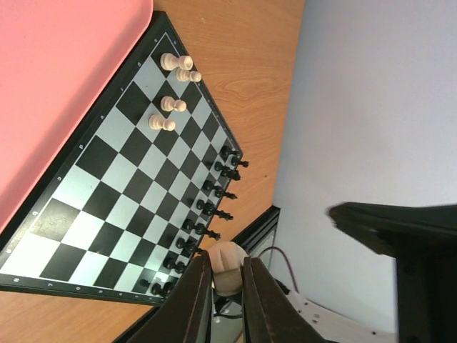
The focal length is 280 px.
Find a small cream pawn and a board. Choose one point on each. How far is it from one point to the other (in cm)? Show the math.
Small cream pawn: at (158, 121), depth ≈ 29.1 cm
Board: at (94, 234), depth ≈ 27.2 cm
Offset across the image ≈ 12.7 cm
Depth offset = 29.1 - 27.2 = 1.9 cm
Distance = √(offset across the image² + depth offset²) = √(12.7² + 1.9²) = 12.8 cm
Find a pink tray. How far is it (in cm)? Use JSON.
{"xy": [64, 48], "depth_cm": 21.7}
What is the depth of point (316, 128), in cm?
73.3
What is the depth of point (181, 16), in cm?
31.6
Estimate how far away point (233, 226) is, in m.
0.591
